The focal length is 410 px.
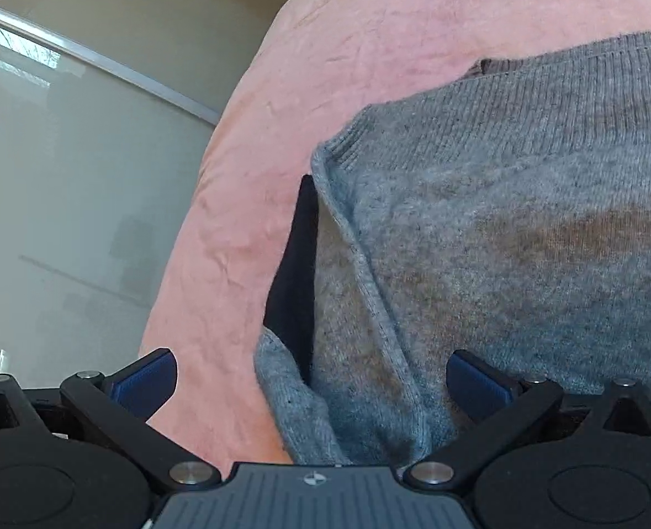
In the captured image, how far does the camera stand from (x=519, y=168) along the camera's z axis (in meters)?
0.16

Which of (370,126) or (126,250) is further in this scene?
(126,250)

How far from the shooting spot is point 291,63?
1.575 feet

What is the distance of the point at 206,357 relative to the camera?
1.210ft

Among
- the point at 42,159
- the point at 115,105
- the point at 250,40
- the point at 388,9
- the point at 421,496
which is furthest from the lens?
the point at 250,40

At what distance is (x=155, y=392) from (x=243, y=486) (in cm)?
5.9

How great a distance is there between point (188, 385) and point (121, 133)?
62.6 cm

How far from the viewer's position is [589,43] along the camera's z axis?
6.12 inches

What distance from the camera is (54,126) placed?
672mm

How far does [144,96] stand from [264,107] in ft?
1.59

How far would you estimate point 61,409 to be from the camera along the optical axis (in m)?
0.07

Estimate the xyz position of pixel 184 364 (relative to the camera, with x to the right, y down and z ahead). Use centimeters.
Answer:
(-14.7, 10.5, 40.6)

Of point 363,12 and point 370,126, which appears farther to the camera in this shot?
point 363,12

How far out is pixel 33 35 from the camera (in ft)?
2.08

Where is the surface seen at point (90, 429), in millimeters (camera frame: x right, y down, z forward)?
(-46, 33, 67)

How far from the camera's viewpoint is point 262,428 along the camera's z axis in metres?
0.27

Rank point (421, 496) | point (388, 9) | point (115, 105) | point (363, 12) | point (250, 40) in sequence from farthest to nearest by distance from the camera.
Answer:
point (250, 40) > point (115, 105) > point (363, 12) > point (388, 9) > point (421, 496)

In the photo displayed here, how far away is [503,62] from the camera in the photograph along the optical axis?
0.661 feet

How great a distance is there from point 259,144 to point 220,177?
96mm

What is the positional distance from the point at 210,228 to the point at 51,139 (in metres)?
0.49

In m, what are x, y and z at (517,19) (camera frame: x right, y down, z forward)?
(0.123, -0.154, 0.207)

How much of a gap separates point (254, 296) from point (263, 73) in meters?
0.38
